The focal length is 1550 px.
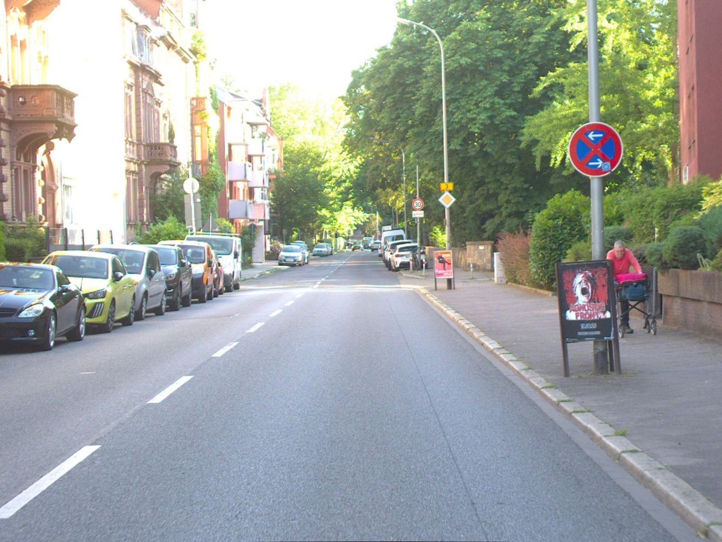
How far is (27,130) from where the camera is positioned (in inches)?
1730

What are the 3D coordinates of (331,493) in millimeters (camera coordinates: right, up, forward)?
(-178, -1355, 9497)

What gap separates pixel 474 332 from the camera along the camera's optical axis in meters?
27.1

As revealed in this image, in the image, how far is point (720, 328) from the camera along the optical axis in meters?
21.6

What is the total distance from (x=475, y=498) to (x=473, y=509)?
41 cm

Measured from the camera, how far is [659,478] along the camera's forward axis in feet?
32.2

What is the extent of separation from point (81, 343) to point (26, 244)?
13.0m

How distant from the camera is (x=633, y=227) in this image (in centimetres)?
2894

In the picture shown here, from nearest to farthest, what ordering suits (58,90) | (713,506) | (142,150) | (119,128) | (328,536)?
(328,536) < (713,506) < (58,90) < (119,128) < (142,150)

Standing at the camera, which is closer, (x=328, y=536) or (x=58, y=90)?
(x=328, y=536)

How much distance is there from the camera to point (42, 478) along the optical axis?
33.1 feet

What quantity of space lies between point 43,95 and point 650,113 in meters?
24.0

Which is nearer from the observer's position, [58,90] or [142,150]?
[58,90]

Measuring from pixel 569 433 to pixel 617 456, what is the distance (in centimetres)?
137

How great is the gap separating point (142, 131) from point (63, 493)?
59536mm

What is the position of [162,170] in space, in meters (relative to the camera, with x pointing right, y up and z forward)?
(-9.11, 4.57, 71.07)

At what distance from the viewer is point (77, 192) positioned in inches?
2049

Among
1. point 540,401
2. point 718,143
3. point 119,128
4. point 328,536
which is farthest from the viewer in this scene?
point 119,128

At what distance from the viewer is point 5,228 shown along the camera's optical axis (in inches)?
1438

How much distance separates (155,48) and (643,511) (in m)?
64.5

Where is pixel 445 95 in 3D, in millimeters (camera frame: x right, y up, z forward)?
(3953, 8121, 72273)

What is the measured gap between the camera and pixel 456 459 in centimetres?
1103
